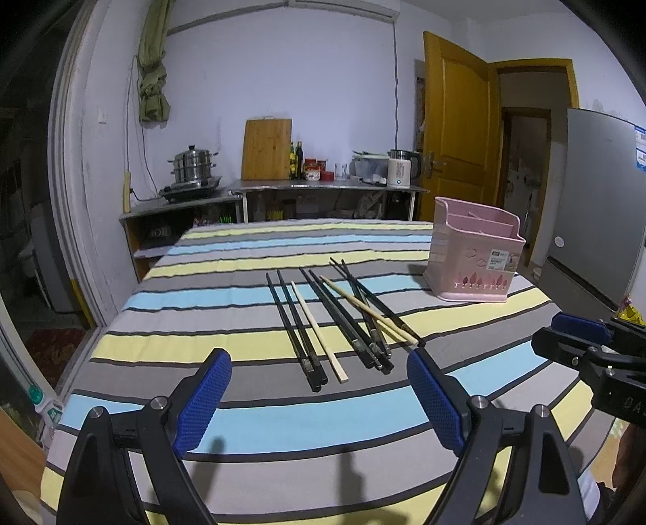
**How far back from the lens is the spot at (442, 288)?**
34 cm

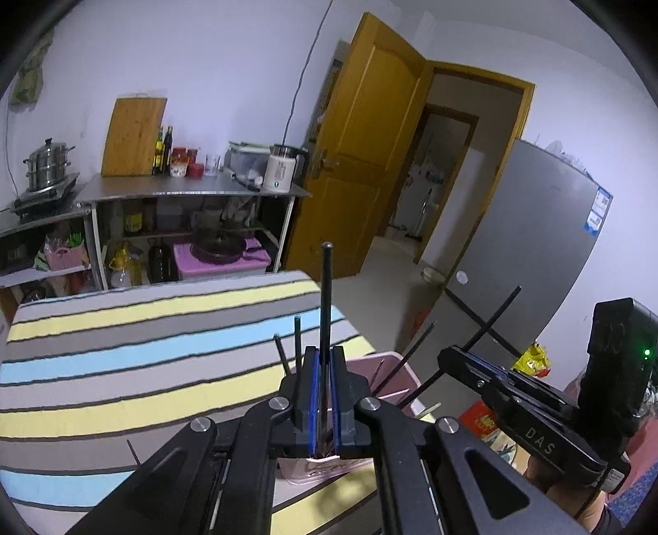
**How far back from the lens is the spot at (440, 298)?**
110 cm

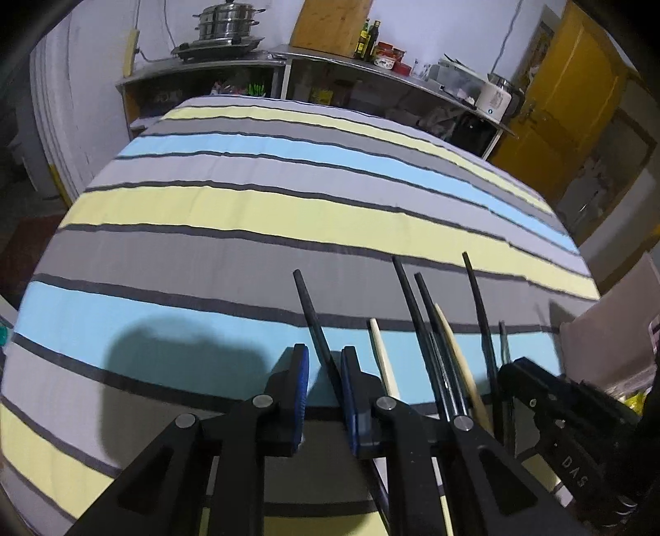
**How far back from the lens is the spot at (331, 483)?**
9 cm

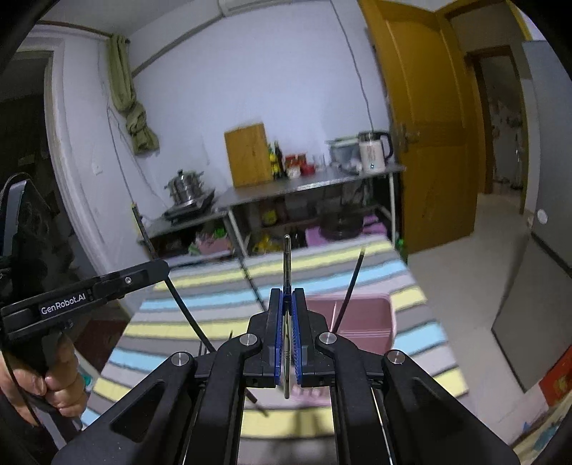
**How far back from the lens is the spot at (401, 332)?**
32 cm

